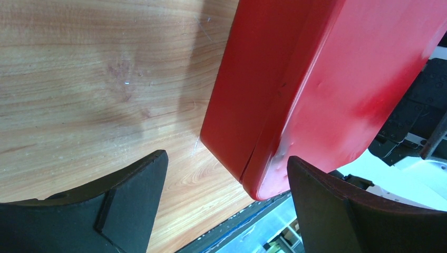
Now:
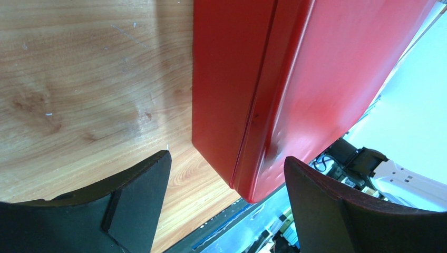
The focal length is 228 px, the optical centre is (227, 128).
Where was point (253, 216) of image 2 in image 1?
[243, 238]
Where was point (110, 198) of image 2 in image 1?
on the gripper
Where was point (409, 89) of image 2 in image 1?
hidden
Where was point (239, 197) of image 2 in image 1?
[237, 209]
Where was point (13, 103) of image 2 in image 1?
[108, 66]
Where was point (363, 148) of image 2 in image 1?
[349, 175]
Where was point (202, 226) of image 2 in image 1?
[199, 238]
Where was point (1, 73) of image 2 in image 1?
[111, 38]
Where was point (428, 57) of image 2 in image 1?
hidden
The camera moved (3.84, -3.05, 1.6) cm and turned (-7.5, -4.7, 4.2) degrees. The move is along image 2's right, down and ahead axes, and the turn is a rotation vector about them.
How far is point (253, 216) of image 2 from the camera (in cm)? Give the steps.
Match in image 1: (243, 238)
Lens distortion: small
Without the rotation = (243, 238) rotated by (7.5, 4.7, -4.2) degrees = (267, 202)
Parallax in x = 267 − 253 = 14 px
Pixels from centre = 267 − 227 = 40 px
Depth = (focal length × move right − pixels from centre × move ahead) / parallax = (228 × 3.84 − 40 × 1.6) / 14 = (875.52 − 64) / 14 = 811.52 / 14 = 58.0 cm
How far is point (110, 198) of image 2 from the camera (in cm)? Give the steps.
Match in image 1: it moves with the camera, so can't triangulate
Estimated depth ≈ 7.5 cm
